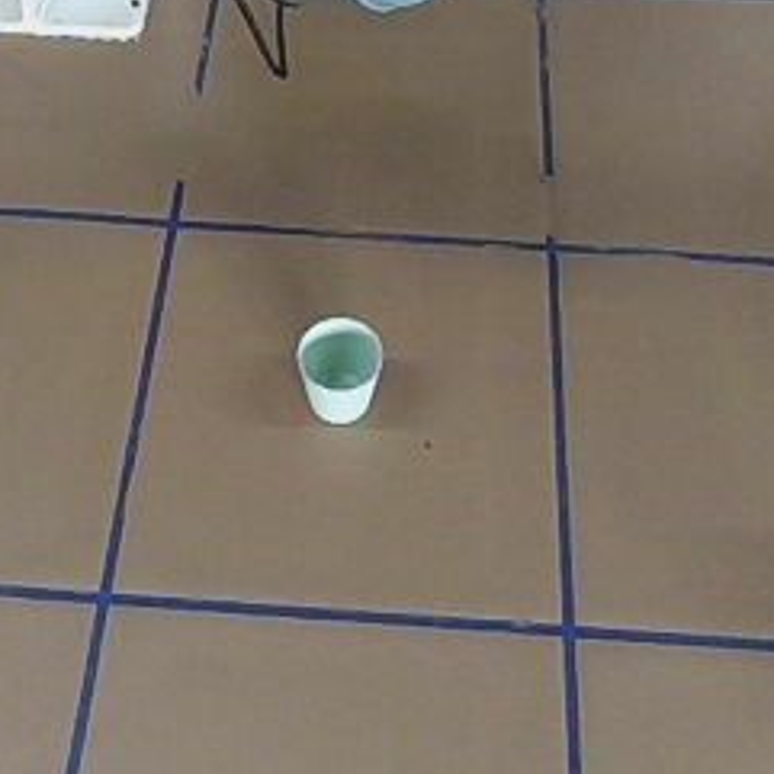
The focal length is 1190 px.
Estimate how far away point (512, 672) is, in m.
0.986
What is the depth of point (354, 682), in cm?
98.1
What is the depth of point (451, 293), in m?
1.202
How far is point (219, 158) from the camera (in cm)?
130.3
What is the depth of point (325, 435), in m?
1.108
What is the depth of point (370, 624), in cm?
100.7
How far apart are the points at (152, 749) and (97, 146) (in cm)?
64.4
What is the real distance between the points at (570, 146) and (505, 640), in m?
0.561
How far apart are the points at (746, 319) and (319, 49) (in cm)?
57.0
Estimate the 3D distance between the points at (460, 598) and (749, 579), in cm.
25.3
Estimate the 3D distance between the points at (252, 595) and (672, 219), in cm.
59.3
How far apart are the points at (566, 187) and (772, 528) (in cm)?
41.2
